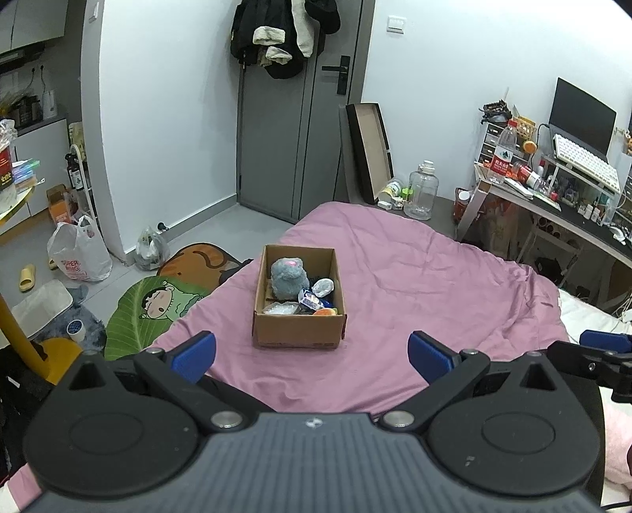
Depth reading at the cartoon leaf mat at pixel (x=157, y=304)?
A) 0.577 meters B) 1.141 meters
B
So is the pink bedspread at pixel (x=434, y=284) further from the camera than 0.4 meters, would you say?
A) Yes B) No
A
Taking 0.4 meters as the threshold, is the cluttered desk at pixel (x=553, y=197) beyond it from the camera?
A) Yes B) No
A
